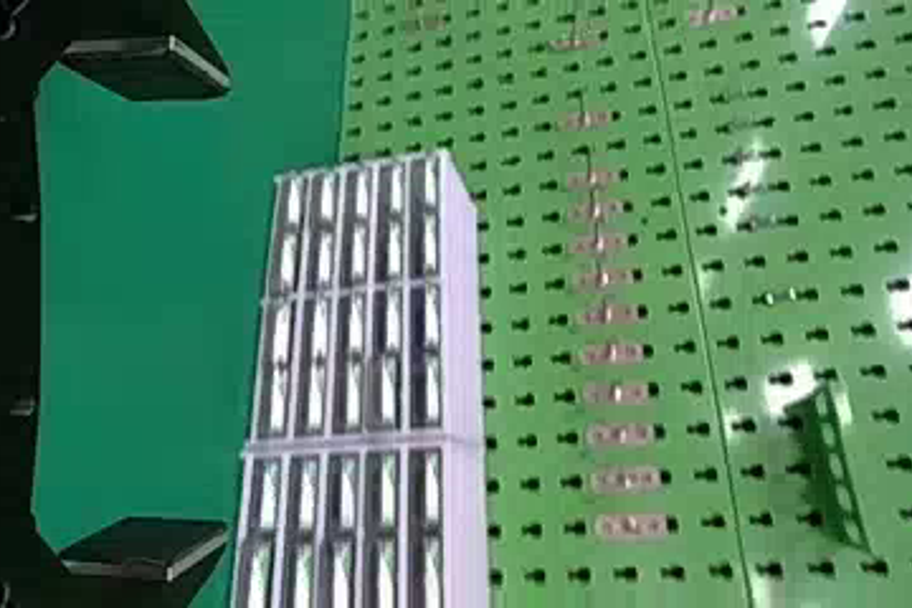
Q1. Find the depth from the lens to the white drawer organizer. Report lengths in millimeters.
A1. 528

